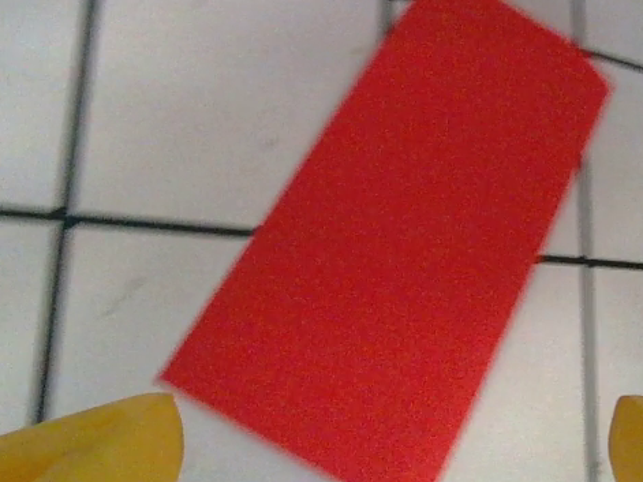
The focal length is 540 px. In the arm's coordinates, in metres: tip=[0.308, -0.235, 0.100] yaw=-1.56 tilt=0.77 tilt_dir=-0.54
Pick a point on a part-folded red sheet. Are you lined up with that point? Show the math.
Part-folded red sheet: at (344, 343)
Where the gripper would land, going straight down: (265, 375)
Error right in the picture ≈ 0.027 m
Error up in the picture ≈ 0.010 m
Picture right, in the arm's axes = (cos(yaw), sin(yaw)) = (cos(-1.56), sin(-1.56)) = (0.011, -1.000)
Picture up, in the arm's axes = (-sin(yaw), cos(yaw)) = (1.000, 0.011)
Move = error right × picture right + error up × picture up = 0.027 × (0.011, -1.000) + 0.010 × (1.000, 0.011) = (0.010, -0.027) m
Goal = tip + move = (0.308, -0.235) + (0.010, -0.027) = (0.318, -0.262) m
Length of the move = √(0.010² + (-0.027)²) = 0.029 m
Lined up (within 0.02 m)? 0.029 ≥ 0.02, so no
